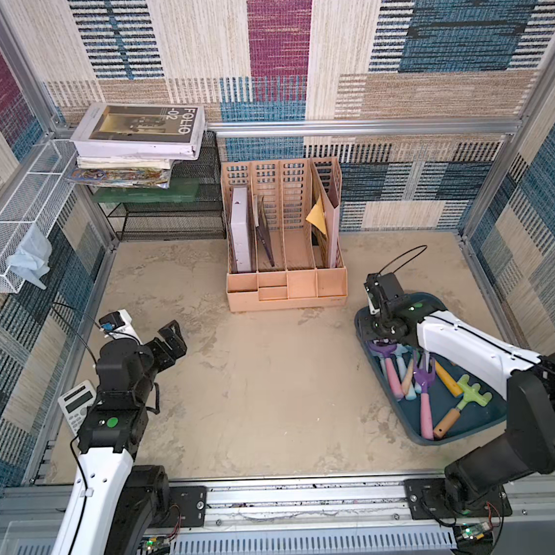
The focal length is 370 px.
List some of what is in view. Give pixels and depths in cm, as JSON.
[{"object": "black mesh shelf rack", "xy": [201, 219], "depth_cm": 122.8}, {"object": "green folder on shelf", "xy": [179, 190], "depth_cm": 103.2}, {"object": "stack of magazines", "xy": [115, 172], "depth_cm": 83.8}, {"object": "dark navy notebook", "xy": [260, 226], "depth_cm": 101.2}, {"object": "white grey book", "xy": [240, 221], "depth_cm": 97.0}, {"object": "white folio book", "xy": [105, 131], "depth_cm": 84.9}]
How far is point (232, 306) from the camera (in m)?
1.028
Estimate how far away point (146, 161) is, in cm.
83.6
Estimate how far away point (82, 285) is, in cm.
110.9
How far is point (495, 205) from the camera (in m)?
1.126
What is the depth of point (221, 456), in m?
0.815
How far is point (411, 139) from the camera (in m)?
1.022
